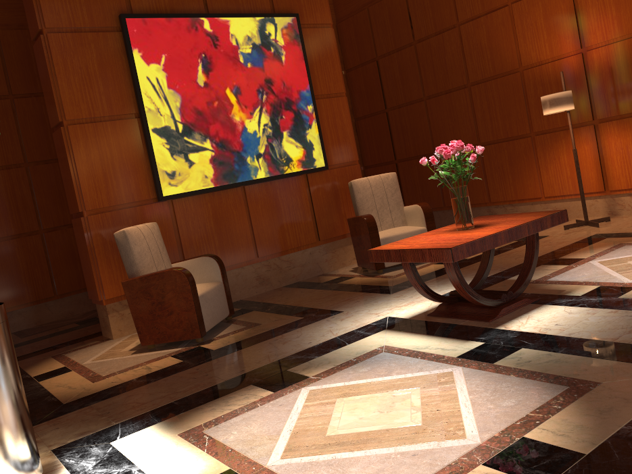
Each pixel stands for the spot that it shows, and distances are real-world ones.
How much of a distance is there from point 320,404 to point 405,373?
0.48 metres

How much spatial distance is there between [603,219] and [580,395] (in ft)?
14.9

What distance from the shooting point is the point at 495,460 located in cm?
208

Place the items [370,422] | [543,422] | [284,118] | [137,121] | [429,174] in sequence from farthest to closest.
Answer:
1. [429,174]
2. [284,118]
3. [137,121]
4. [370,422]
5. [543,422]

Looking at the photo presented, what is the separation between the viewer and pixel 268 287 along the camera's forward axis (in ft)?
20.6

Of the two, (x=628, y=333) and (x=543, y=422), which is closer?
(x=543, y=422)

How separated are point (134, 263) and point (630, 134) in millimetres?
5214

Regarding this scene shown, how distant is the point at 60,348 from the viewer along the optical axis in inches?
212

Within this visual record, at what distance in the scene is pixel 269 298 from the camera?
5.83 meters

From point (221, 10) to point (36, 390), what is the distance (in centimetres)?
397

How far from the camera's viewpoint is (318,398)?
9.76ft

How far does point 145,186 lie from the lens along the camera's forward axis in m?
5.50

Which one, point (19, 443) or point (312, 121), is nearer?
point (19, 443)

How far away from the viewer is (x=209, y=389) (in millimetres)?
3422

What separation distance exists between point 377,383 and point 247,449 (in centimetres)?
77

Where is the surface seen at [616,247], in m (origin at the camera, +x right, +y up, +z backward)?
(2.53, -0.09, -5.09)

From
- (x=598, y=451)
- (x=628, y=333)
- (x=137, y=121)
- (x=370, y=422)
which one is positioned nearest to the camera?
(x=598, y=451)

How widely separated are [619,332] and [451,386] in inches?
38.3

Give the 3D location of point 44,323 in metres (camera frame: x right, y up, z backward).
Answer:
(-3.19, -1.01, -7.03)

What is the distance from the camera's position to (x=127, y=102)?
5.42m

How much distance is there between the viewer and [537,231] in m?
3.82

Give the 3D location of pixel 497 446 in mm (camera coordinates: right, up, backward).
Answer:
(645, -747, -2171)

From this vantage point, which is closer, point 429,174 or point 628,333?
point 628,333
